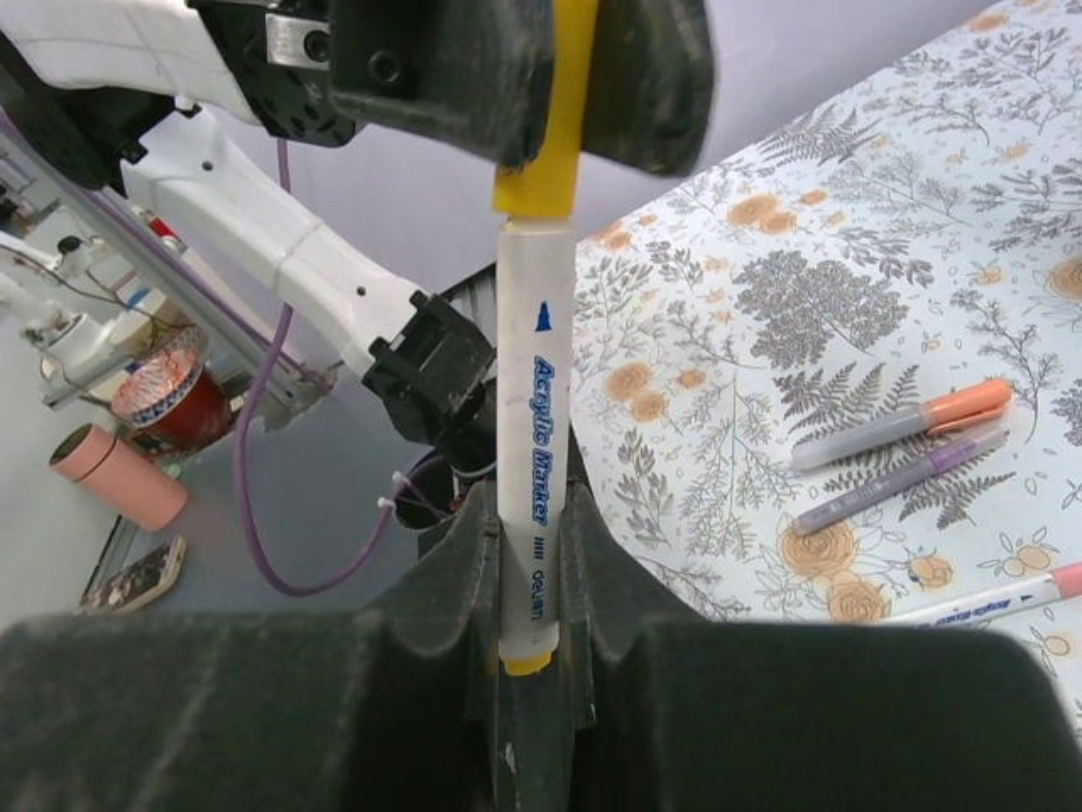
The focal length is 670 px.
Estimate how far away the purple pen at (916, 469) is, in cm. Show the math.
Physical size ≈ 12.0 cm
Endpoints: (793, 527), (1003, 429)
Size in pixels = √((1003 − 793)² + (527 − 429)²) = 232 px
Depth = focal length × physical size / size in pixels = 670 × 12.0 / 232 = 34.7 cm
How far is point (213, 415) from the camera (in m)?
0.859
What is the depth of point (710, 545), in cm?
40.0
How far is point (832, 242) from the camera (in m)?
0.529
